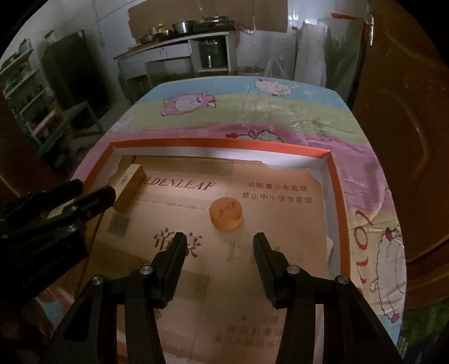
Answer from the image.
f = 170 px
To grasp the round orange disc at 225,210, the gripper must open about 2.9 centimetres.
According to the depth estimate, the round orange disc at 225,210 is 15.5 centimetres from the camera.
